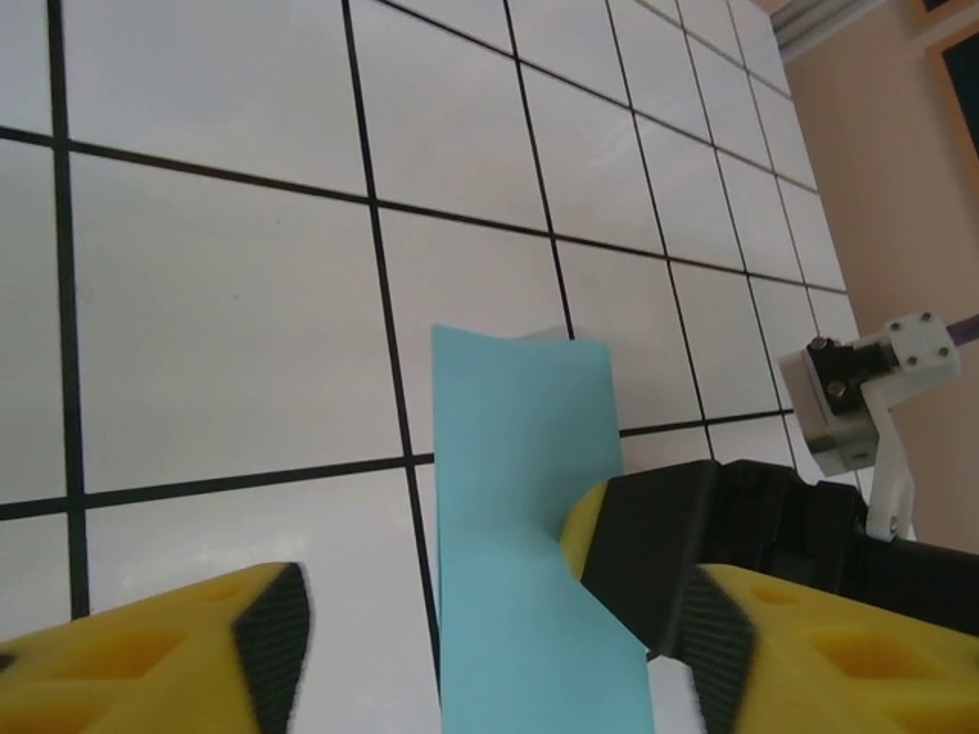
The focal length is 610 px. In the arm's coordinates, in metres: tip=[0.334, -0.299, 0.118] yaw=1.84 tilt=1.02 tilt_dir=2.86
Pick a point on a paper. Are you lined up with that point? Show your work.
Paper: at (539, 661)
Spot straight below the gripper: (247, 591)
Error right in the picture: about 0.114 m
Error up in the picture: about -0.025 m
Picture right, in the arm's axes = (cos(yaw), sin(yaw)) = (cos(1.84), sin(1.84)) = (-0.266, 0.964)
Picture up, in the arm's axes = (-sin(yaw), cos(yaw)) = (-0.964, -0.266)
Move = error right * picture right + error up * picture up = 0.114 * (-0.266, 0.964) + (-0.025) * (-0.964, -0.266) = (-0.006, 0.117) m
Target = tip + move = (0.334, -0.299) + (-0.006, 0.117) = (0.328, -0.182) m
Distance to move = sqrt((-0.006)^2 + 0.117^2) = 0.117 m
Lined up (within 0.02 m)? 0.117 >= 0.02, so no
